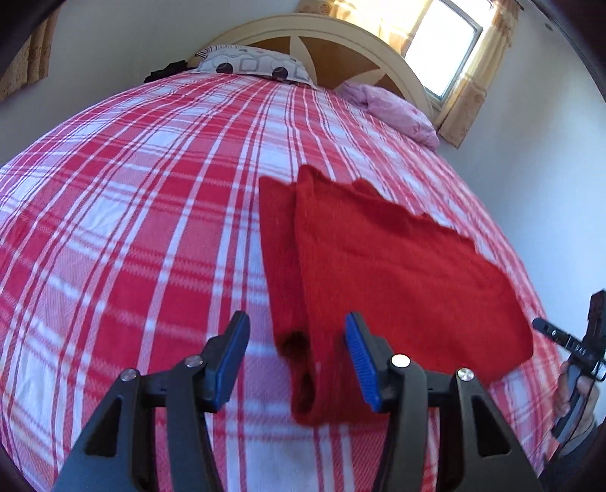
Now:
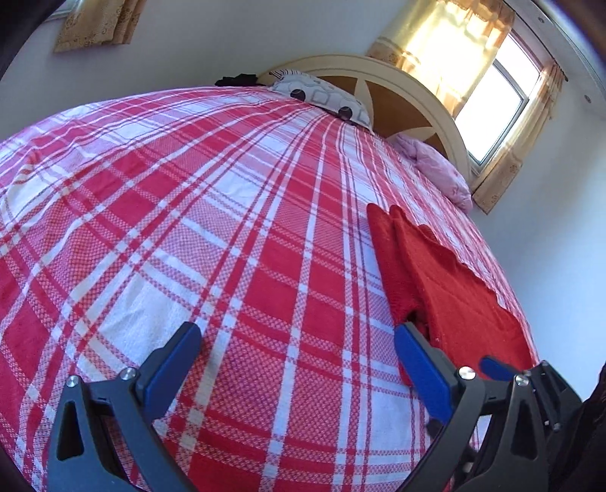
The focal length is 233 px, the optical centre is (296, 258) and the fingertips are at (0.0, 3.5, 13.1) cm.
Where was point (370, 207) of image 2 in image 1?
[261, 181]
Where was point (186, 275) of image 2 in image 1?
[49, 339]
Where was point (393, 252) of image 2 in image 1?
[283, 237]
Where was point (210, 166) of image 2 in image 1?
[81, 200]
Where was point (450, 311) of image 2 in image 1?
[383, 296]
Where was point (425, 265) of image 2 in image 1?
[346, 236]
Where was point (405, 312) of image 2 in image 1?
[283, 332]
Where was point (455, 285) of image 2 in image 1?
[404, 250]
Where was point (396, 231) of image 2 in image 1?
[296, 204]
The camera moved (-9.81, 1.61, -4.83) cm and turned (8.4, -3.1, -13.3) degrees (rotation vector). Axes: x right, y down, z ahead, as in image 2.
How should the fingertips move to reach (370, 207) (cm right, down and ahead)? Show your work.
Same point in image 1: (261, 181)
Lens distortion: small
Corrected for the turn = (261, 181) rotated by (-8.4, 3.1, 13.3) degrees = (289, 213)
Disparity in x = 289 − 370 = -81 px
Pixels from centre = 289 − 296 = -7 px
Depth = (focal length × move right − pixels from centre × move ahead) / disparity = (233 × (-9.81) − (-7) × (-4.83)) / (-81) = (-2285.73 − 33.81) / (-81) = -2319.54 / (-81) = 28.6 cm
Right of the camera ≈ 9.6 cm
Down from the camera ≈ -6.6 cm
From the fingertips = (right, down, depth) − fingertips = (9.6, -6.6, 28.6) − (0.0, 3.5, 13.1) = (9.6, -10.1, 15.5) cm
Is that point where the fingertips would close? no
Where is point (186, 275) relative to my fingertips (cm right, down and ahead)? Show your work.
Same point in image 1: (49, 339)
Lens distortion: too large to triangulate
Depth ≈ 12.7 cm
Right of the camera ≈ -6.5 cm
Down from the camera ≈ 1.0 cm
From the fingertips = (right, down, depth) − fingertips = (-6.5, 1.0, 12.7) − (0.0, 3.5, 13.1) = (-6.5, -2.5, -0.4) cm
Is that point where the fingertips would close? no
